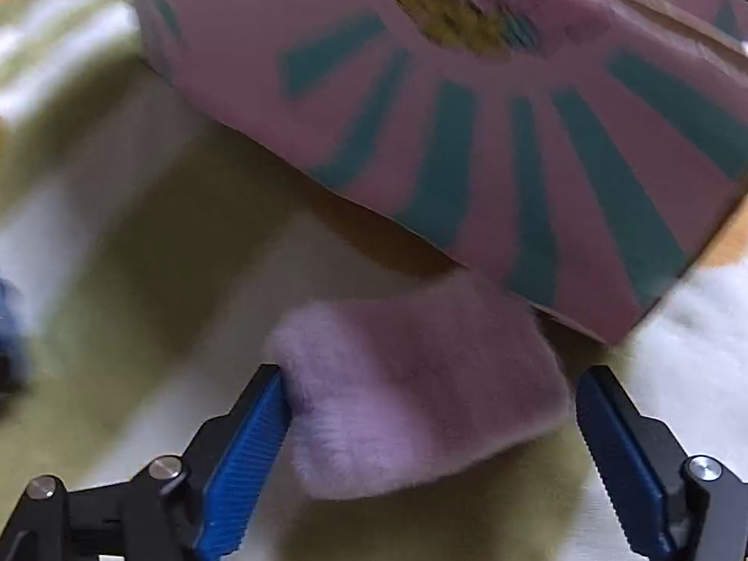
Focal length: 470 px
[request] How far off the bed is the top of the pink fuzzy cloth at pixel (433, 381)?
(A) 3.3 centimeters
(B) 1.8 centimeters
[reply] A
